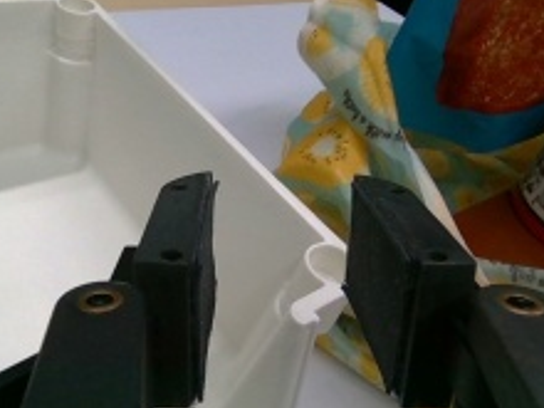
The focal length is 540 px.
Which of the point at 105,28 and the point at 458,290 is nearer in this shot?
the point at 458,290

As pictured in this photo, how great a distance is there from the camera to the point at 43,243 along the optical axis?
0.236 m

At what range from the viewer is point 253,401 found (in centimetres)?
16.7

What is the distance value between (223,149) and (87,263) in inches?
3.44

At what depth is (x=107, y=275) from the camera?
0.765ft

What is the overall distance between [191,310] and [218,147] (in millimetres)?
129

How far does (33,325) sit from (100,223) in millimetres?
63

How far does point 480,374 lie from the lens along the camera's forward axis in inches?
2.87

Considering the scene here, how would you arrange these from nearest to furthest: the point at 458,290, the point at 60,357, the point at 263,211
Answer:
1. the point at 60,357
2. the point at 458,290
3. the point at 263,211

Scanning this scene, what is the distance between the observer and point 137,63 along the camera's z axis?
0.753 ft

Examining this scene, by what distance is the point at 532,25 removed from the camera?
0.735 ft

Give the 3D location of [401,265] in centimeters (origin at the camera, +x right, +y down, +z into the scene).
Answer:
(2.0, 1.0, 8.3)

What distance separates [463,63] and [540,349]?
0.198 metres

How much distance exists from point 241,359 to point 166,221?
0.134 m

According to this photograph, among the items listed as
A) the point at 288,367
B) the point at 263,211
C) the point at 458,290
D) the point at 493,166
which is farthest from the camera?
the point at 493,166

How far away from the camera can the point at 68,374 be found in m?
0.057

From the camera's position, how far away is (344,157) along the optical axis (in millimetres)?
223

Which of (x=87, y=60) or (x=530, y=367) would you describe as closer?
(x=530, y=367)

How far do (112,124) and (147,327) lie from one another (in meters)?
0.203

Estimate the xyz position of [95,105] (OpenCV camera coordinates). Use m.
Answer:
(-0.087, -0.049, 0.262)

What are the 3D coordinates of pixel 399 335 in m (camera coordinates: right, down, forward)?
(0.020, 0.021, 0.085)

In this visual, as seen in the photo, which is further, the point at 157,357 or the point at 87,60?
the point at 87,60

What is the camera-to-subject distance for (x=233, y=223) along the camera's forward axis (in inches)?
7.98
